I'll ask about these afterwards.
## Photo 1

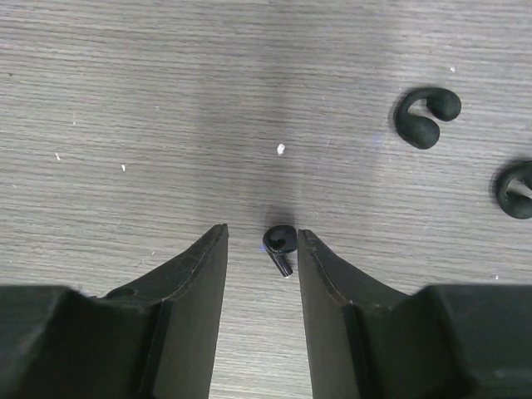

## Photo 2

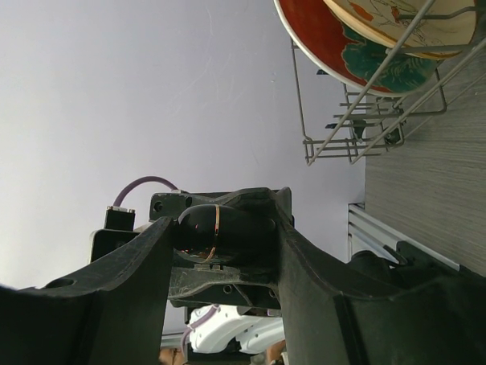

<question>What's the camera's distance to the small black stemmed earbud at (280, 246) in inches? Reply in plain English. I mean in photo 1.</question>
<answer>6.4 inches.</answer>
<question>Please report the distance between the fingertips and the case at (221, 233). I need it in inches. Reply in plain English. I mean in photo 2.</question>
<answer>I'd put it at 0.9 inches.</answer>
